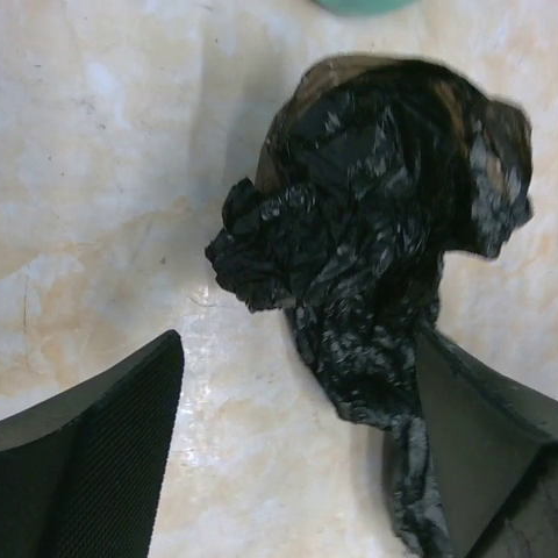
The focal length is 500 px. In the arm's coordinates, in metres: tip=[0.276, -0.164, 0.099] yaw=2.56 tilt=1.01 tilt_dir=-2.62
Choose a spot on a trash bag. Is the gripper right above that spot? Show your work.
Trash bag: pixel (392, 180)
Where the gripper would land: (188, 321)
Error right in the picture: about 0.043 m
Error up in the picture: about 0.053 m
Picture right, in the arm's axes = (cos(yaw), sin(yaw)) = (cos(2.56), sin(2.56)) = (-0.836, 0.549)
Picture up, in the arm's axes = (-sin(yaw), cos(yaw)) = (-0.549, -0.836)
Move = error right * picture right + error up * picture up = 0.043 * (-0.836, 0.549) + 0.053 * (-0.549, -0.836) = (-0.065, -0.021) m
New position = tip + move = (0.276, -0.164) + (-0.065, -0.021) = (0.211, -0.185) m
Distance to move = sqrt((-0.065)^2 + (-0.021)^2) = 0.068 m
Lined up (within 0.02 m)? 0.068 >= 0.02, so no
